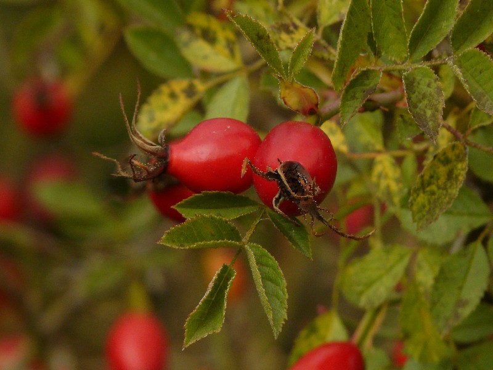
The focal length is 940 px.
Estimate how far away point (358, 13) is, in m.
0.167
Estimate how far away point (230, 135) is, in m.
0.175
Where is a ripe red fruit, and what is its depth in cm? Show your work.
Location: (214, 156)
Opposite edges: (166, 172), (260, 140)
Size in the image = sqrt((260 - 166)^2 + (172 - 140)^2) = 99 px
Physical size: about 1.9 cm
Distance from the camera = focal length * physical size / size in the image = 940 * 1.9 / 99 = 18.0 cm
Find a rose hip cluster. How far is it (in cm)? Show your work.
Location: (238, 165)
Opposite edges: (96, 154), (334, 174)
Size in the image = sqrt((334 - 96)^2 + (174 - 154)^2) = 239 px
Physical size: about 4.4 cm
Distance from the camera = focal length * physical size / size in the image = 940 * 4.4 / 239 = 17.3 cm
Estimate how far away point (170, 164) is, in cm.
18.2
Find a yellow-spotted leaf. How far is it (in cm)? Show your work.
Location: (438, 184)
Opposite edges: (417, 228), (461, 143)
Size in the image = sqrt((461 - 417)^2 + (228 - 143)^2) = 96 px
Physical size: about 1.8 cm
Distance from the camera = focal length * physical size / size in the image = 940 * 1.8 / 96 = 17.6 cm
